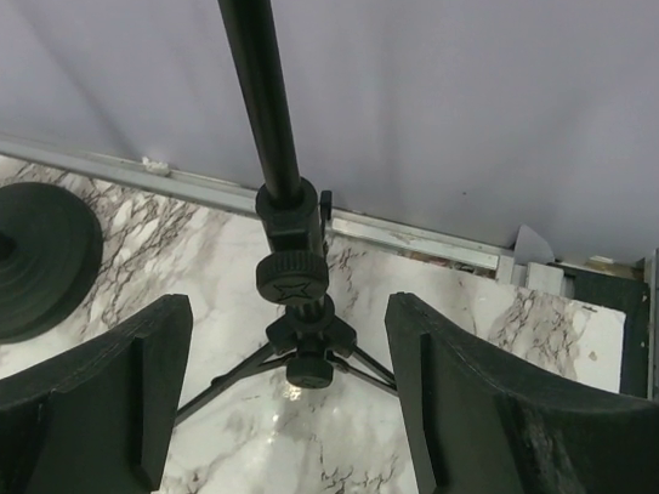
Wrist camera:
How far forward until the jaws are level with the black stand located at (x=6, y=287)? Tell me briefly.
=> 3.4 inches ahead.
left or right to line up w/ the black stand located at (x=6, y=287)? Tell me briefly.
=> Left, as far as I can tell.
